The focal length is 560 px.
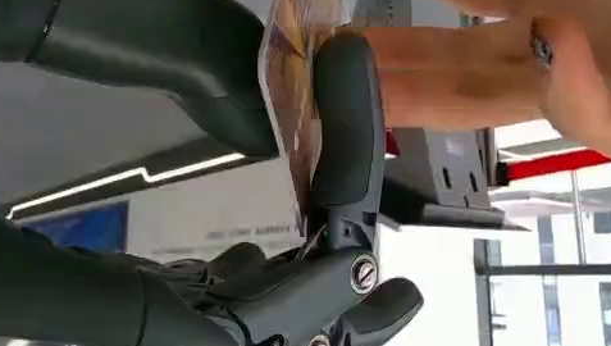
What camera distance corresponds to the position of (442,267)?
3.69 metres

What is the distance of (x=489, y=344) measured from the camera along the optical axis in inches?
152.71

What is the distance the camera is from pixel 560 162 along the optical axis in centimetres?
140.6

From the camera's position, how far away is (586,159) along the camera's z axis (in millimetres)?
1356

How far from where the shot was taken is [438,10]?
1.35m

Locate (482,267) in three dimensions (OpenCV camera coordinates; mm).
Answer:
(1273, 676, 3972)

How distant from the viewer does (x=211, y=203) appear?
4664 millimetres

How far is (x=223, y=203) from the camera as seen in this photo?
454.0cm

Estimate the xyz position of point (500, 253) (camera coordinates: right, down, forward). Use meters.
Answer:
(1.449, 0.594, 4.096)

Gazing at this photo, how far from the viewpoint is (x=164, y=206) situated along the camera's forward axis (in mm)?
5217

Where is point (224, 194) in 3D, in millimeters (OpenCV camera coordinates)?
(-653, 169, 4553)

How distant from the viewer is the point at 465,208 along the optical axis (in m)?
1.22
